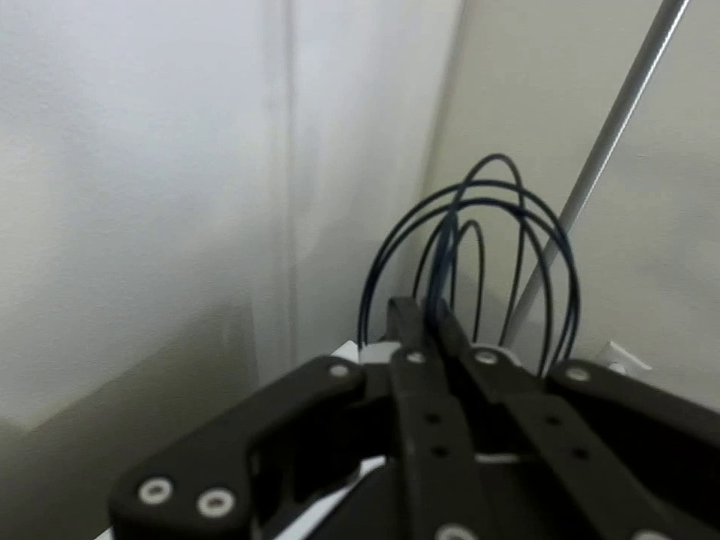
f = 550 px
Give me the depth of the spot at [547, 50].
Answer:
77.2 centimeters
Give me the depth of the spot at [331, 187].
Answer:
83.8 centimeters
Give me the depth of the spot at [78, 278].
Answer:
57.7 centimeters
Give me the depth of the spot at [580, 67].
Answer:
75.2 centimeters
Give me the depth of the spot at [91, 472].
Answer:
79.0 centimeters
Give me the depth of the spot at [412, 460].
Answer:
8.6 centimeters
